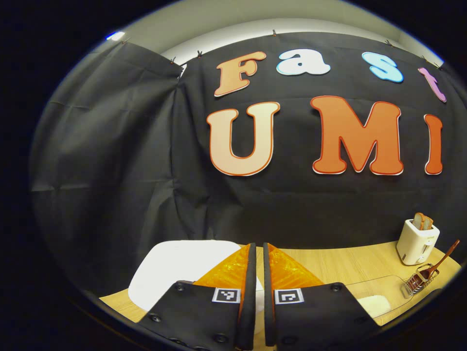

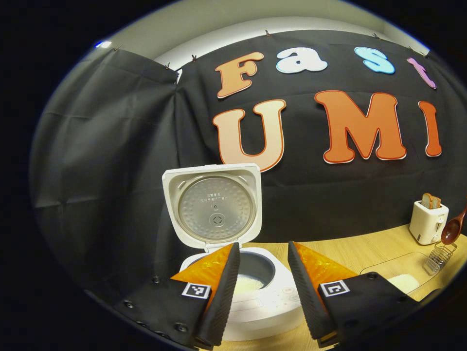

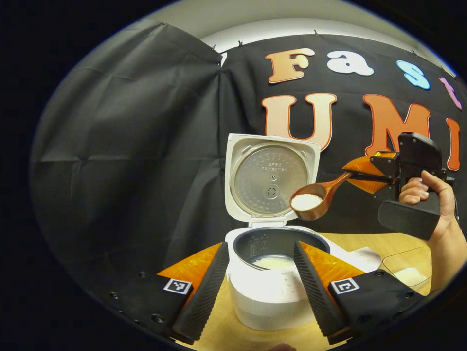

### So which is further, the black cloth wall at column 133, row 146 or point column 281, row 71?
point column 281, row 71

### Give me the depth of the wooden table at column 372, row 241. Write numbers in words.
forty-one centimetres

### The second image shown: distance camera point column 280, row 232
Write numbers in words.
sixty-three centimetres

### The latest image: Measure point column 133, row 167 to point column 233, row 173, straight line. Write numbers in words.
forty-two centimetres

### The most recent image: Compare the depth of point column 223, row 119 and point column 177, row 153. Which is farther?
point column 223, row 119

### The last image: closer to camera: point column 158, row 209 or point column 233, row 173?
point column 233, row 173

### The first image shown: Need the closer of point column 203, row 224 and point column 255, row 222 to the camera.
point column 255, row 222

